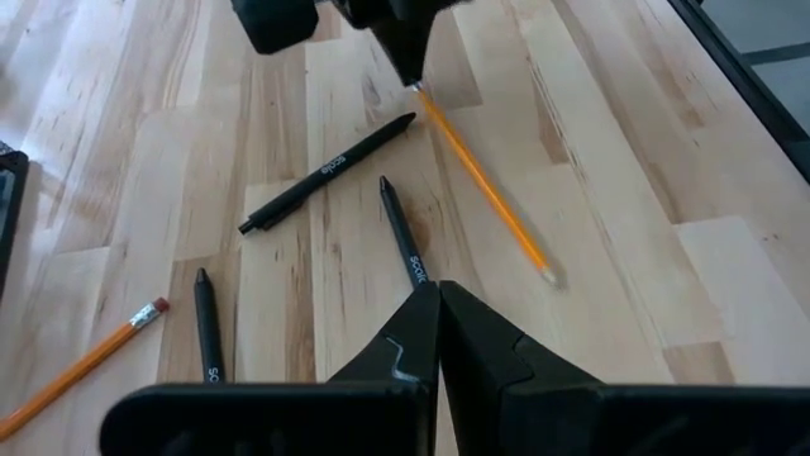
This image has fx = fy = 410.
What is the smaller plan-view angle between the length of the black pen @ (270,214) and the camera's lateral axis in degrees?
41 degrees
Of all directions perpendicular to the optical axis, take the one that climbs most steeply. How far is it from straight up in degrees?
61 degrees
